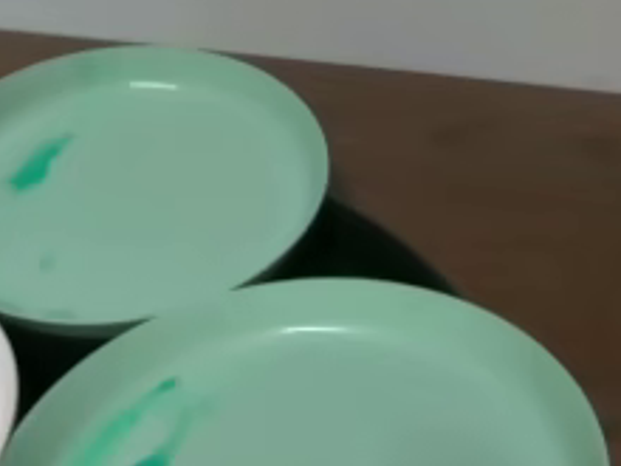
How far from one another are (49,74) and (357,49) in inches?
8.59

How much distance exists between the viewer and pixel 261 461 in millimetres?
308

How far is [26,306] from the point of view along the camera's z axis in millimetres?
371

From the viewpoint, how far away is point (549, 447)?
0.294 metres

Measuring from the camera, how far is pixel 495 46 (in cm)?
58.3

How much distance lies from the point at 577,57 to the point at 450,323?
12.15 inches

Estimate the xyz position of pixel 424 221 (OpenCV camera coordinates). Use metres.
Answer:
(0.057, -0.006, 0.454)

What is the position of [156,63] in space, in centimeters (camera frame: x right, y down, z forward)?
(-7.9, -8.8, 47.3)

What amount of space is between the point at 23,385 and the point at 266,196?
13.3cm

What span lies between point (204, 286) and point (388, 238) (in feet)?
0.284

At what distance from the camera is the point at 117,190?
0.424m

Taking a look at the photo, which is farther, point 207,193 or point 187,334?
point 207,193

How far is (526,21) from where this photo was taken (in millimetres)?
572

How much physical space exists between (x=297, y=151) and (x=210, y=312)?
0.107 meters

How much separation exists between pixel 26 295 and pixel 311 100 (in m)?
0.242

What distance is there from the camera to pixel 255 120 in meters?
0.451

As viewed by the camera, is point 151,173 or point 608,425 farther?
point 151,173

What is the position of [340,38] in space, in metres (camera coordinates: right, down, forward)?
(0.020, -0.128, 0.598)

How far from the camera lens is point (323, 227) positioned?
41.3 cm

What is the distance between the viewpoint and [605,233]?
1.482 feet

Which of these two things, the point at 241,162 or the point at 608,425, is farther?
the point at 241,162
